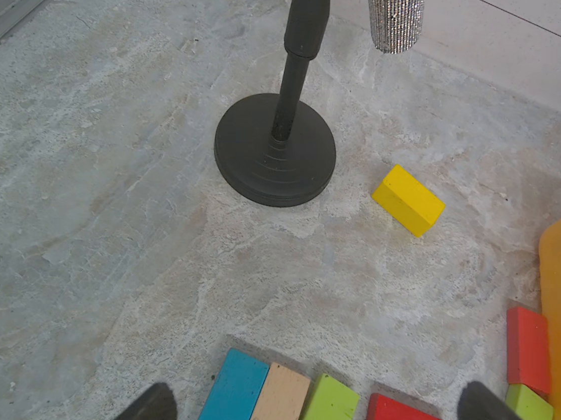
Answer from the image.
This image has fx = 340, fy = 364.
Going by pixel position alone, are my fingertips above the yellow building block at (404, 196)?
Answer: no
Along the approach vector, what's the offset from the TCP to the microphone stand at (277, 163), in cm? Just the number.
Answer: 20.7
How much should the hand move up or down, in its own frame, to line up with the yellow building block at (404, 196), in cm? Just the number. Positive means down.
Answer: +4.2
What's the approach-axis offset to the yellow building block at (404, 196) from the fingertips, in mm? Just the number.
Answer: 200
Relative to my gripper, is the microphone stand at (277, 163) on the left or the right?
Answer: left
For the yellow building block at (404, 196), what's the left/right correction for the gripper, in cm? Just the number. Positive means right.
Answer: +7.4
